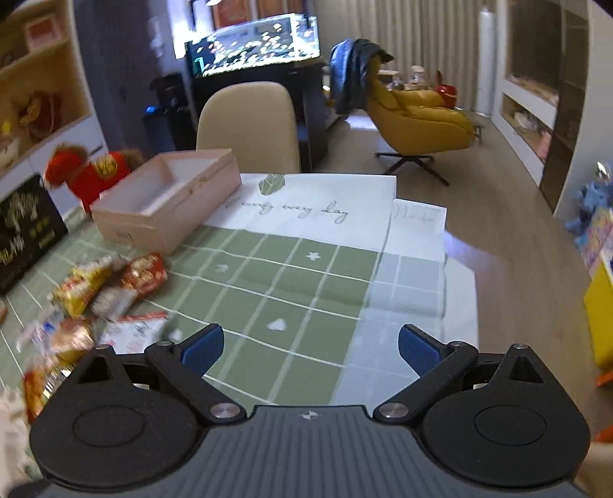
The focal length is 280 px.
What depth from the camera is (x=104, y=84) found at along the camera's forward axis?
1991mm

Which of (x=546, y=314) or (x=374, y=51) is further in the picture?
(x=374, y=51)

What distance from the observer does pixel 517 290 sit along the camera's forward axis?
1.167 meters

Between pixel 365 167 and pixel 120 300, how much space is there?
216.5 centimetres

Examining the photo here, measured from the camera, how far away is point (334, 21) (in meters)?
3.284

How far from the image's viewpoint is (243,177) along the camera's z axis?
0.482 m

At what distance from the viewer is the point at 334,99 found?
166.3cm

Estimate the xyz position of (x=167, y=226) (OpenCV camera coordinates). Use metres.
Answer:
(-0.184, -0.042, 0.335)

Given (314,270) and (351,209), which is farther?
(351,209)

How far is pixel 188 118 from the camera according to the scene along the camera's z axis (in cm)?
204.1

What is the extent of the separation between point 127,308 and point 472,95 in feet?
16.001

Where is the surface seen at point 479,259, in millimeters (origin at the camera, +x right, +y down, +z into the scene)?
(915, 0, 1351)

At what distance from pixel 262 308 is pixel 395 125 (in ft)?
5.717

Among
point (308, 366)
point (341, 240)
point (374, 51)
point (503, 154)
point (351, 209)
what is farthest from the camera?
point (503, 154)

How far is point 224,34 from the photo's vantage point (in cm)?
161.5

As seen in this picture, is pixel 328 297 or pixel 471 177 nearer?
pixel 328 297

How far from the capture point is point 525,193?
180.1cm

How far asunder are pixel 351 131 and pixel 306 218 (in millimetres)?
2877

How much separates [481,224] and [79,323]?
1.893m

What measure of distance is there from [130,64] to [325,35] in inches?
119.66

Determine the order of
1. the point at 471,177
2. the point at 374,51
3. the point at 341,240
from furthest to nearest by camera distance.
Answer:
1. the point at 471,177
2. the point at 374,51
3. the point at 341,240

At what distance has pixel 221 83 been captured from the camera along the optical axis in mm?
1838

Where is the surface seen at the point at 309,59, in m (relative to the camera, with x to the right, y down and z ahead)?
(-0.006, -1.447, 1.714)
